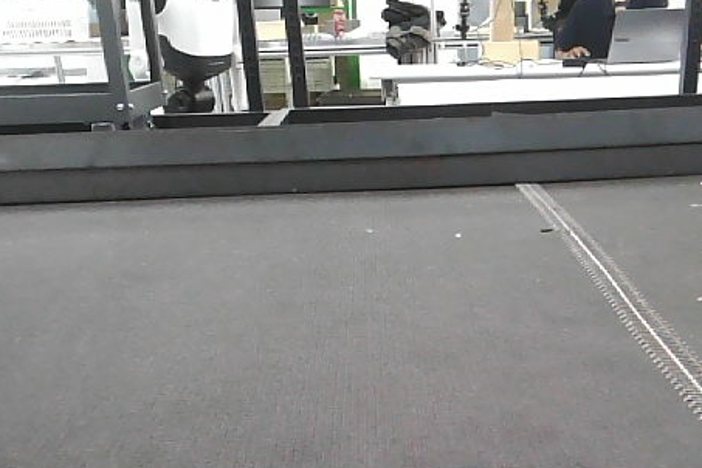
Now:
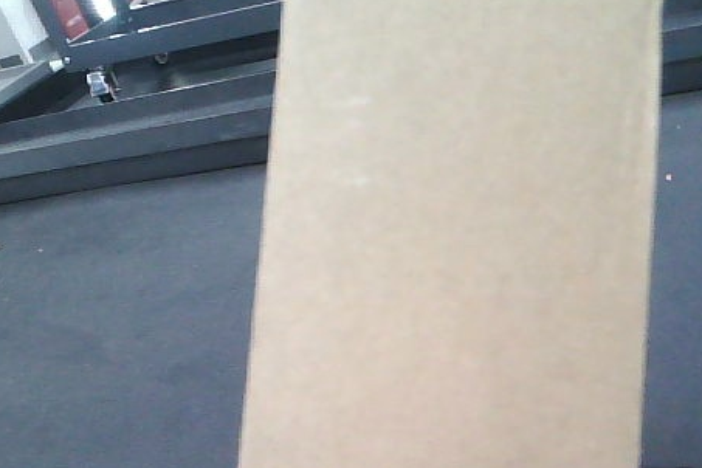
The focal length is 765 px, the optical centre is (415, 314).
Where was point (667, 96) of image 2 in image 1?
[457, 188]
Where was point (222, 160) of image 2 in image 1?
out of view
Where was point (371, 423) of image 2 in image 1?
out of view
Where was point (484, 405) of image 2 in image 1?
out of view
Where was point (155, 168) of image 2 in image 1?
out of view
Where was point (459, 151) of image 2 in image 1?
out of view
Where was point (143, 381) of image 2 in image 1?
out of view
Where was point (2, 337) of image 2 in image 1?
out of view
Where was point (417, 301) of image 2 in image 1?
out of view
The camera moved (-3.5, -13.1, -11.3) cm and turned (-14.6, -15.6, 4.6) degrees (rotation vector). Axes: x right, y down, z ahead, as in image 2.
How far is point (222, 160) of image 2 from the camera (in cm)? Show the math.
Same point in image 1: out of view, so can't triangulate
Estimated depth ≈ 108.6 cm
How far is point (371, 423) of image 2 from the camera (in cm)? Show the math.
Same point in image 1: out of view, so can't triangulate
Estimated depth ≈ 9.5 cm
